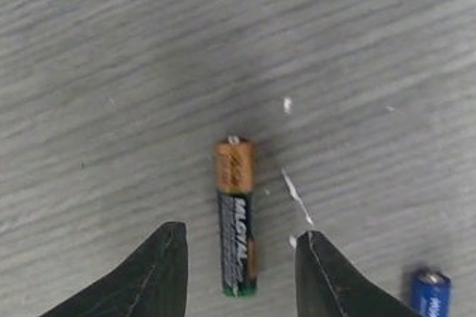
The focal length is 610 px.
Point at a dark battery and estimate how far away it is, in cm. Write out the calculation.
Position in the image: (236, 216)
Edge pixels: (234, 136), (237, 296)
Apparent span = sqrt((237 - 234)^2 + (296 - 136)^2) = 160 px
Physical span: about 4.3 cm
Distance = focal length * physical span / apparent span = 610 * 4.3 / 160 = 16.4 cm
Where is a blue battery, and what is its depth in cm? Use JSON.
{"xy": [428, 295], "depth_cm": 15.9}
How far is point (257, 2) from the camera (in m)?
0.155
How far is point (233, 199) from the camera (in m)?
0.159
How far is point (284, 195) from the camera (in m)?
0.165
